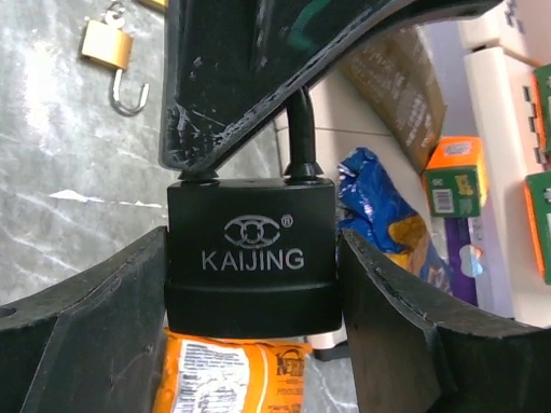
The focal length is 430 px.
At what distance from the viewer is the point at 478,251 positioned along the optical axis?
662mm

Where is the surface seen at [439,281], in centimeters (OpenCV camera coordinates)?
(18.0, 8.3, 47.3)

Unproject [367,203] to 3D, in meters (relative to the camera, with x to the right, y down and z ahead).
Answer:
(0.083, -0.003, 0.386)

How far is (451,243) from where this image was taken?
64.5 cm

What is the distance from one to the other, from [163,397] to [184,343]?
0.072 ft

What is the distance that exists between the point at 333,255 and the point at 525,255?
209 millimetres

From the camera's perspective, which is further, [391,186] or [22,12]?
[391,186]

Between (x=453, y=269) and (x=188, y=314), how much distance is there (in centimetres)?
60.9

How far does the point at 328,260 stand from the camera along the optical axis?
11.1cm

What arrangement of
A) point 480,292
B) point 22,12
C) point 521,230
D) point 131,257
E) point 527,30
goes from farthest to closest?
point 480,292
point 527,30
point 22,12
point 521,230
point 131,257

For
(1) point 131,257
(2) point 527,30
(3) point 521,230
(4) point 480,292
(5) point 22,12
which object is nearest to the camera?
(1) point 131,257

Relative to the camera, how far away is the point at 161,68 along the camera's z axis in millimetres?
376

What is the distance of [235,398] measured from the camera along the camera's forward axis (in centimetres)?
34.0

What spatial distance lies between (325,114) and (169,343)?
41.4cm

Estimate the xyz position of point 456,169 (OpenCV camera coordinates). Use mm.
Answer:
(245, -50, 574)

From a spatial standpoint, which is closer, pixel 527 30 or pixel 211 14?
pixel 211 14

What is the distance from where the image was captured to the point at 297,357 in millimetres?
406

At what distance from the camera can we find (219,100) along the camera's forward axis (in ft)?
0.38

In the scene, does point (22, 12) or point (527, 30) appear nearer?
point (22, 12)

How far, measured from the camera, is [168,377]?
9.6 centimetres

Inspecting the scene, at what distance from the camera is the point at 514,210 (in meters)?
0.28

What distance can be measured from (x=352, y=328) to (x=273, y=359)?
1.086 feet

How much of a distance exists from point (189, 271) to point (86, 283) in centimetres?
2.8
